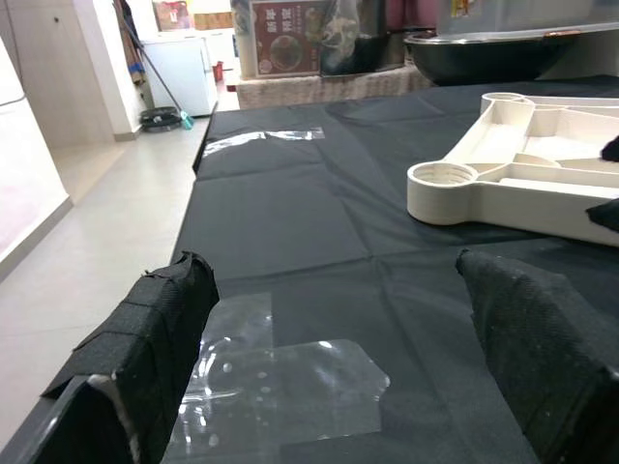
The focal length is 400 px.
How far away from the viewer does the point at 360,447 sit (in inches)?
6.51

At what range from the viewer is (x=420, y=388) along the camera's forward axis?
0.621ft

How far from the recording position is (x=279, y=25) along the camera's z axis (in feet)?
3.428

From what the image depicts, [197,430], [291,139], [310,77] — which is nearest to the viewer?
[197,430]

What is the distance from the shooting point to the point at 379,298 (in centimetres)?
24.9

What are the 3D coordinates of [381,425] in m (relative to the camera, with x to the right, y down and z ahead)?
(0.029, 0.083, 0.173)

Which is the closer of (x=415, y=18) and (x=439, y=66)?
(x=439, y=66)

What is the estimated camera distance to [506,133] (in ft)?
1.601

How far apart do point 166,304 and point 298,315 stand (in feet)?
0.553

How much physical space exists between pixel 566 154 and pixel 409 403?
366 mm

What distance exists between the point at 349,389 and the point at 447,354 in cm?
5.6

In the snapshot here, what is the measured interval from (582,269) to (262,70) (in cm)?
100.8

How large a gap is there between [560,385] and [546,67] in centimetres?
92.8

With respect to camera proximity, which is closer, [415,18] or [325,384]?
[325,384]

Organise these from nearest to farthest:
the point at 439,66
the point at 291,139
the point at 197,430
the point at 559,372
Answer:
the point at 559,372, the point at 197,430, the point at 291,139, the point at 439,66

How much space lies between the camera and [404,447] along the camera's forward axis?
0.164 m

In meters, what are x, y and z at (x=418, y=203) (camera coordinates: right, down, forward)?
(0.086, -0.025, 0.329)

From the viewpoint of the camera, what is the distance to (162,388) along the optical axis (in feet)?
0.238

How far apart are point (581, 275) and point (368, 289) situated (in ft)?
0.456

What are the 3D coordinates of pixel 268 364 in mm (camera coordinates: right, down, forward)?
(-23, 67, 206)

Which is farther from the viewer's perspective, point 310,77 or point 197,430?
point 310,77

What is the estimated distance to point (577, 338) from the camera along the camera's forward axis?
0.207 ft

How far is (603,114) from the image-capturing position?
0.470 meters
